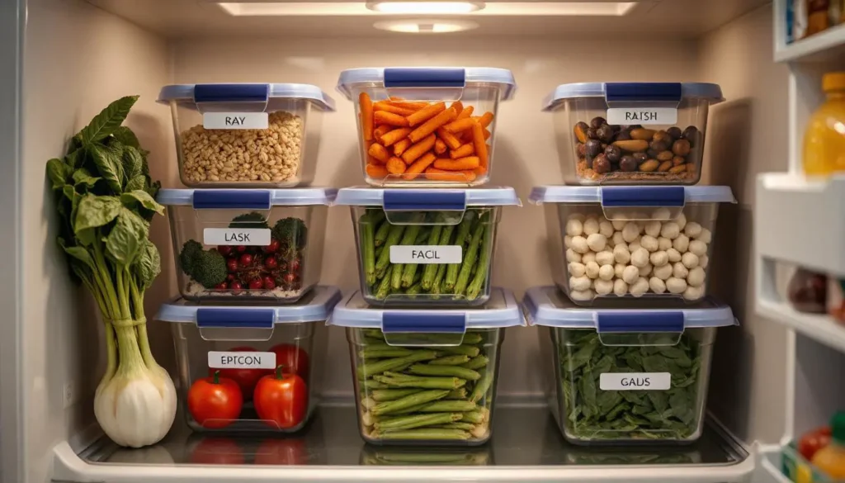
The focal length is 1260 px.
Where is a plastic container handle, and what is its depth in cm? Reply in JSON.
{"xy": [640, 322], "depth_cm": 118.0}
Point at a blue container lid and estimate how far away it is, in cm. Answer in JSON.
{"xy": [622, 314], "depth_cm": 118.1}
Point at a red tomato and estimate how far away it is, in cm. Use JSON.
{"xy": [281, 400], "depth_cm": 122.1}
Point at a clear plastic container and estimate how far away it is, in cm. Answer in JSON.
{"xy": [626, 366], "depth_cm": 119.2}
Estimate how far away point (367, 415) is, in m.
1.20
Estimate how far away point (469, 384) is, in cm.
119.7
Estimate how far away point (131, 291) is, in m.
1.18
